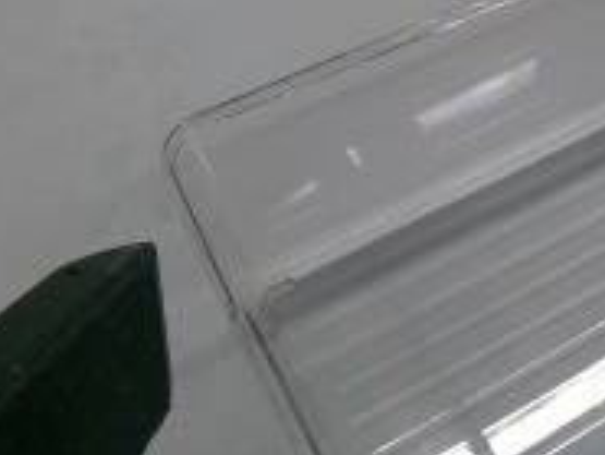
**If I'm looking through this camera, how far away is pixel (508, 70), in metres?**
0.247 metres

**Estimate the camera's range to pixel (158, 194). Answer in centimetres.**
24.0 centimetres

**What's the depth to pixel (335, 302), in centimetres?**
21.0 centimetres

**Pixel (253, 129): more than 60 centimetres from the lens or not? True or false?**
false

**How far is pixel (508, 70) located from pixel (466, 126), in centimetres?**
3.0 centimetres

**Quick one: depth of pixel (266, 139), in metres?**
0.246 metres

